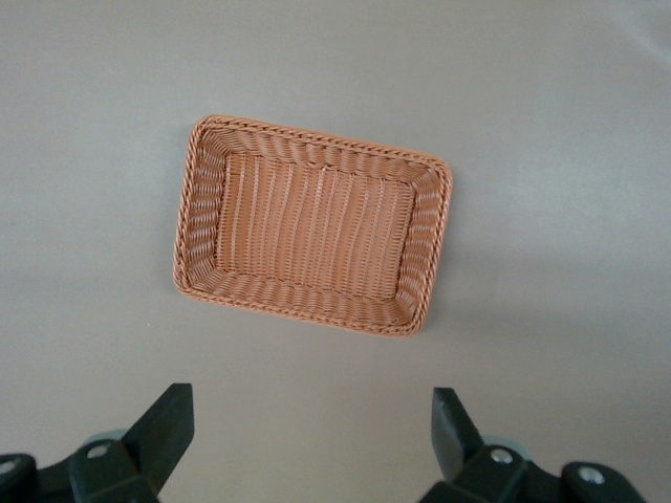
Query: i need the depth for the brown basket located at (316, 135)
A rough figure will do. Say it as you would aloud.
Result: Fifty-two centimetres
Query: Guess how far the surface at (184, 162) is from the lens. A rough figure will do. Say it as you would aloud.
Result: Fifty-eight centimetres
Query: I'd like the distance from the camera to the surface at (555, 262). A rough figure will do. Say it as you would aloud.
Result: Fifty-eight centimetres
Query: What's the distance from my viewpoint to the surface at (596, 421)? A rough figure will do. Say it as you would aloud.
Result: Sixty-one centimetres
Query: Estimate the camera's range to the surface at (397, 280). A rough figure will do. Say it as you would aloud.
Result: Sixty centimetres
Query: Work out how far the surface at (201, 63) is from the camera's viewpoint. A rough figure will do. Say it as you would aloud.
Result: Fifty-six centimetres
